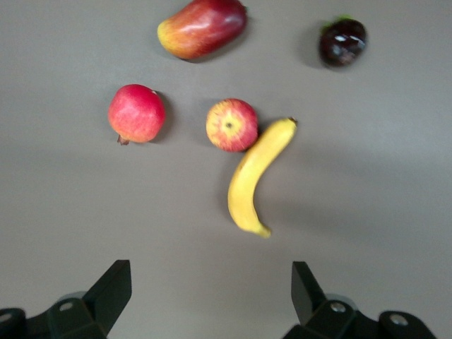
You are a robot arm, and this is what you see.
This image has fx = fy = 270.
### Would the apple be close enough for the gripper if its fingertips can move just 0.44 m? Format: JSON
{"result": true}

### Is the banana more than 0.4 m from the gripper's fingertips in a straight line? Format: JSON
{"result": false}

